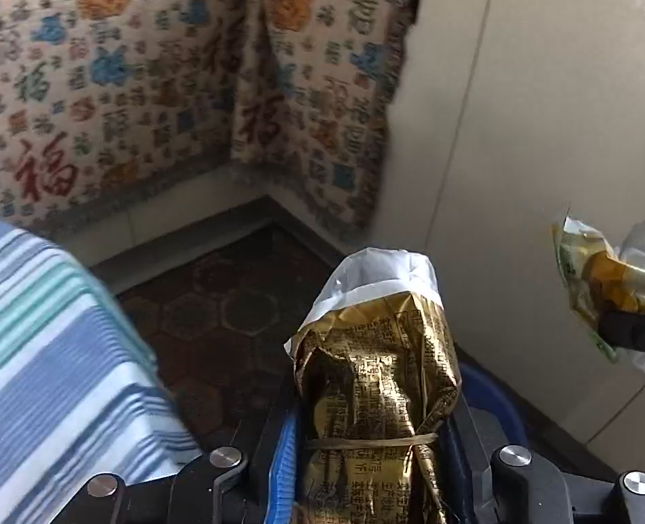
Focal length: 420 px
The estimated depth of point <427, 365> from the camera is 0.09 meters.
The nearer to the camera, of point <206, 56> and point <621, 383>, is point <621, 383>.
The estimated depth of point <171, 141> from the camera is 0.75 meters.
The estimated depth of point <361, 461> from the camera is 0.09 meters.
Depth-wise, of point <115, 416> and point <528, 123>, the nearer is point <115, 416>.
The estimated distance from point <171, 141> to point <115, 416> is 0.66 meters.
